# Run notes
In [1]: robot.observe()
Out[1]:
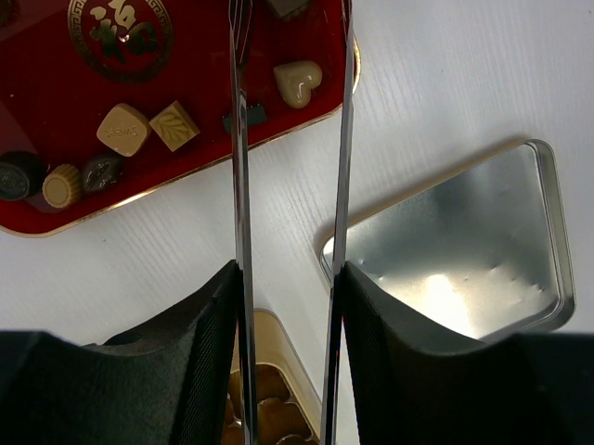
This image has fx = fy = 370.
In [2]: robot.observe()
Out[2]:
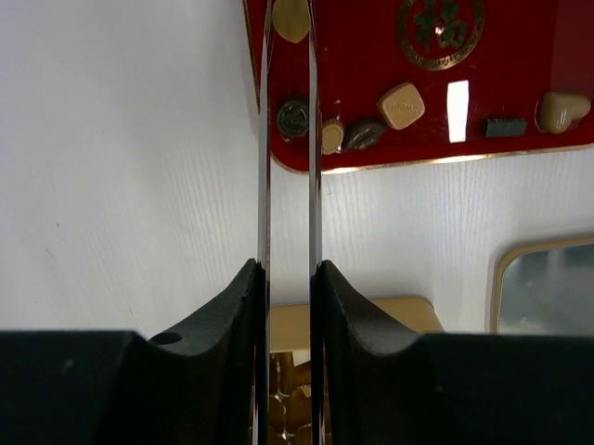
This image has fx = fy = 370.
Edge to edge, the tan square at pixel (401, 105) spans 1 inch.
